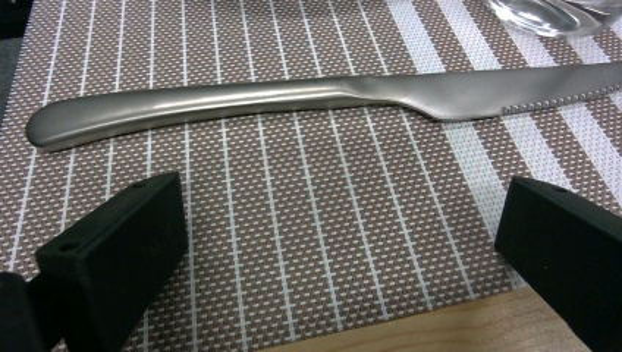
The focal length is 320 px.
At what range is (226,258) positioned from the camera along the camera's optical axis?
0.300 ft

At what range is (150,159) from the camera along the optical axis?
0.104 metres

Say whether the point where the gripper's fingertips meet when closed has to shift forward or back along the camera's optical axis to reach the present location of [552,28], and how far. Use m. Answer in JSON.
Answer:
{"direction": "forward", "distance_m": 0.020}

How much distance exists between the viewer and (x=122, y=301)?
6.0 cm

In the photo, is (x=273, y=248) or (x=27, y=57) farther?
(x=27, y=57)

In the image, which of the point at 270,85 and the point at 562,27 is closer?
the point at 270,85

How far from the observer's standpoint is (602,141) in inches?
4.34

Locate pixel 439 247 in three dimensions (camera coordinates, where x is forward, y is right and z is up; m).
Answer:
(0.094, 0.038, -0.021)

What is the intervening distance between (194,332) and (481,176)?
0.098 meters

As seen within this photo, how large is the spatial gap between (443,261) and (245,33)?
11.2 centimetres

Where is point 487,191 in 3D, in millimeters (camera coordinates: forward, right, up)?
(102, 57, -5)

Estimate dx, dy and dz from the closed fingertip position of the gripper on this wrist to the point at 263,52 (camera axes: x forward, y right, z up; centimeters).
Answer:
(1.3, -2.9, 5.5)

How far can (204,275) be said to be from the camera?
89 mm

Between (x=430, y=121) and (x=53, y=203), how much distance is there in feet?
0.413

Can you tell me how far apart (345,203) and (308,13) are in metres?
0.086

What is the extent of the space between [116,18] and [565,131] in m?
0.179

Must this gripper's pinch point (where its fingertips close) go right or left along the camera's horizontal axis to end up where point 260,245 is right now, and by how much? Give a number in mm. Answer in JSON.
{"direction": "left", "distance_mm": 25}

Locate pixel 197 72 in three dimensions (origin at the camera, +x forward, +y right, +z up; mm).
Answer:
(120, -43, 39)

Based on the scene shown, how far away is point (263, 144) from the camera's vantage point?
0.352 feet

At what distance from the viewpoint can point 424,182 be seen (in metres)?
0.103

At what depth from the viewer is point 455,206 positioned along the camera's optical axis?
9.9 cm

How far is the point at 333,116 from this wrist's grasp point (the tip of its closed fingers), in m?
0.028

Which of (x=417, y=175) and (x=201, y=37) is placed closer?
(x=417, y=175)

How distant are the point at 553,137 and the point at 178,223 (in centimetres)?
12.5

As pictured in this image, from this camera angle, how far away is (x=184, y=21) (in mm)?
131
